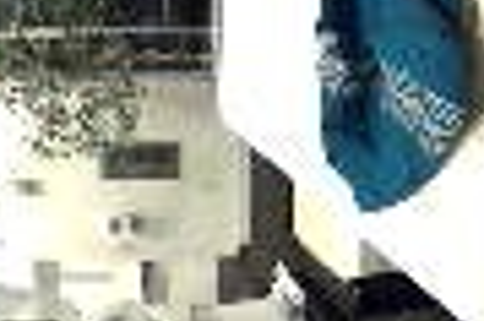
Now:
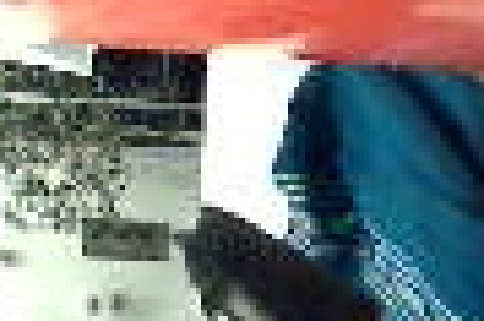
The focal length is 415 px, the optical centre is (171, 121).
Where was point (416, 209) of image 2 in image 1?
[408, 40]
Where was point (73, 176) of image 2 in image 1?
[88, 104]
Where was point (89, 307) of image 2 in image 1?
[110, 228]
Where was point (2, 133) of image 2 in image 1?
[18, 67]
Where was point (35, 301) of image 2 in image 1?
[57, 228]
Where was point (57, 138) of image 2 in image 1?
[70, 68]
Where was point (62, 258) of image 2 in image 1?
[82, 184]
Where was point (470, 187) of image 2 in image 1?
[440, 23]
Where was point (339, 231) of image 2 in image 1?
[360, 71]
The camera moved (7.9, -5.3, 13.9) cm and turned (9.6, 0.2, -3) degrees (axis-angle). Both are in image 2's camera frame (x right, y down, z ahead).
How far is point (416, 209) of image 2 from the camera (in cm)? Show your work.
Same point in image 1: (408, 40)
Lens distortion: too large to triangulate
Depth ≈ 20.7 cm
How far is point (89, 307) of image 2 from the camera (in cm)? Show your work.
Same point in image 1: (110, 228)
Lens distortion: too large to triangulate
Depth ≈ 355.3 cm
